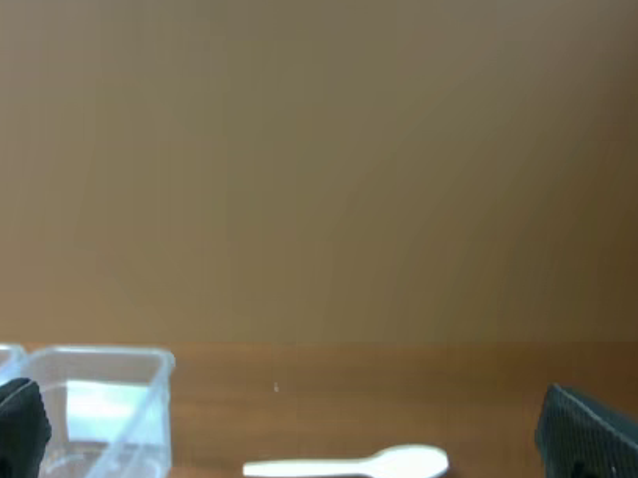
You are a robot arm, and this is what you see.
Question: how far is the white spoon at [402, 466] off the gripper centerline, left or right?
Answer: About 0.089m to the right.

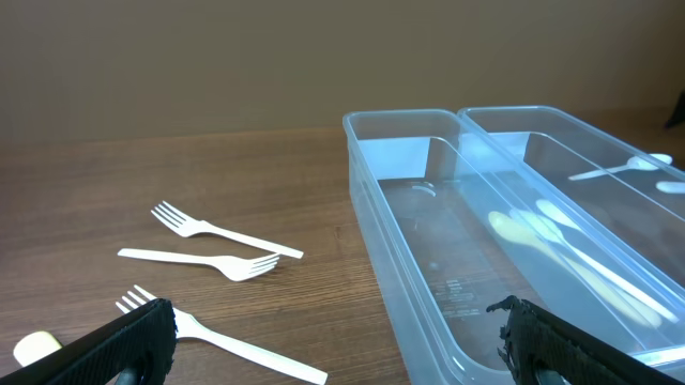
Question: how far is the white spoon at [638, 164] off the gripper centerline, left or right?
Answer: About 0.276m to the right.

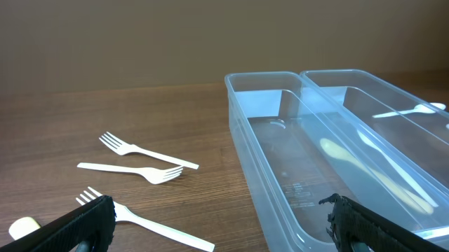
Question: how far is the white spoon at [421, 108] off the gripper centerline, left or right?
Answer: About 0.277m to the right.

